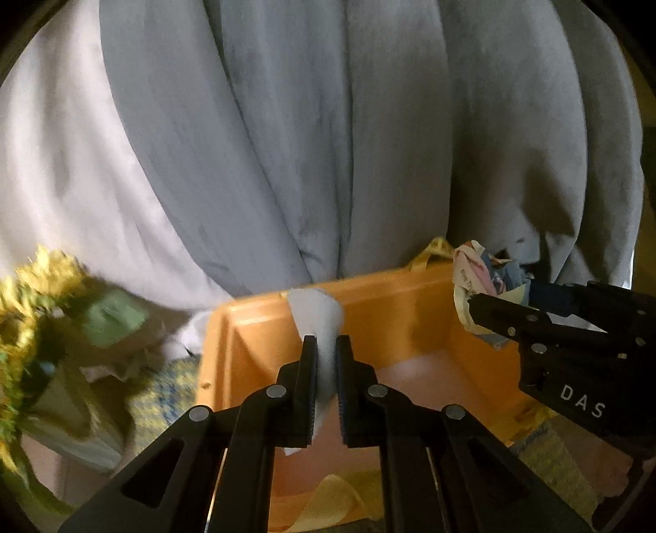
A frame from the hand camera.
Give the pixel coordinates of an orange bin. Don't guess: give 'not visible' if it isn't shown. (254, 349)
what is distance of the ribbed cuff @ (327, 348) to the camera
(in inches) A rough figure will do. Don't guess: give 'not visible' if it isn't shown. not visible
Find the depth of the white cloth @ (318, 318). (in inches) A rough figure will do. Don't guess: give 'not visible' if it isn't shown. It's 5 in away.
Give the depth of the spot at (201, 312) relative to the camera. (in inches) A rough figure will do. 13 in, roughly.
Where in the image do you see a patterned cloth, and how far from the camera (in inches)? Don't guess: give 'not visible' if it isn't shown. (480, 273), 5 in
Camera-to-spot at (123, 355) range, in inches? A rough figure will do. The camera is 12 in from the spot at (123, 355).
